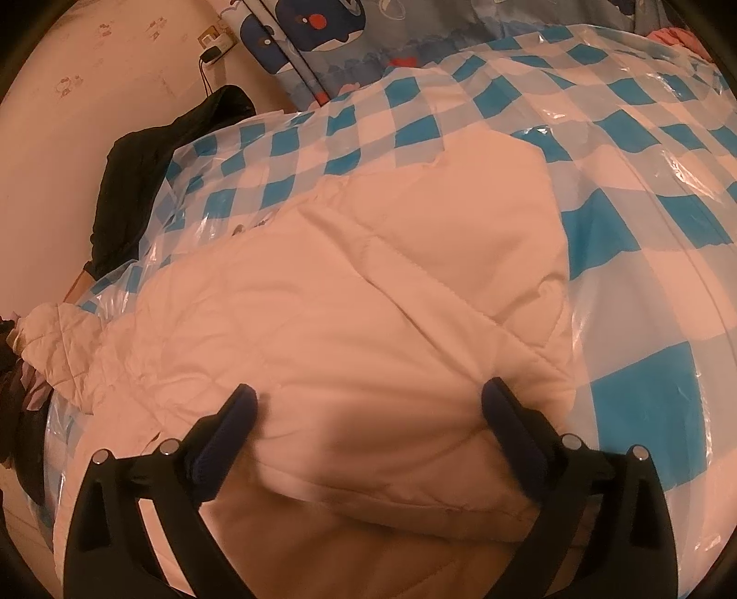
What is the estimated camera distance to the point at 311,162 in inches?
15.09

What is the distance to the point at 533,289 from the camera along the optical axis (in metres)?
0.11

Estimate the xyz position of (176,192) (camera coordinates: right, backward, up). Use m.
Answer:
(-0.416, -0.476, 0.253)

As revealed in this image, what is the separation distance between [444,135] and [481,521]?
0.34 metres

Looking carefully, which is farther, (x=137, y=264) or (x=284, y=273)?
(x=137, y=264)

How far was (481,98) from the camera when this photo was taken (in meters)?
0.25

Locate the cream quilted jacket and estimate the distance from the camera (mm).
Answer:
(350, 295), 144 mm

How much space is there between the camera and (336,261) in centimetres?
16.0

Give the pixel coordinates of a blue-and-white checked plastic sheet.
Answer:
(644, 240)

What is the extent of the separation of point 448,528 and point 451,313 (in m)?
0.09

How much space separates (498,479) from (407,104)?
1.387 ft

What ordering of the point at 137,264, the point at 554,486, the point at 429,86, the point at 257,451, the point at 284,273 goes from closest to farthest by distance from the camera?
1. the point at 554,486
2. the point at 257,451
3. the point at 284,273
4. the point at 429,86
5. the point at 137,264

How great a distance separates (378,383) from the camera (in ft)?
0.37

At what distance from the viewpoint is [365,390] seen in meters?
0.11

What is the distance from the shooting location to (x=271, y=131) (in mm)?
455

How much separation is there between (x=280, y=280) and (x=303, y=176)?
277 millimetres

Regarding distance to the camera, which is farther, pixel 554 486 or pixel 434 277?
pixel 434 277

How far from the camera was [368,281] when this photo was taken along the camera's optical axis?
0.15m

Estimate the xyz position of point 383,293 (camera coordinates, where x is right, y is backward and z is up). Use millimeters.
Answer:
(7, -139, 8)
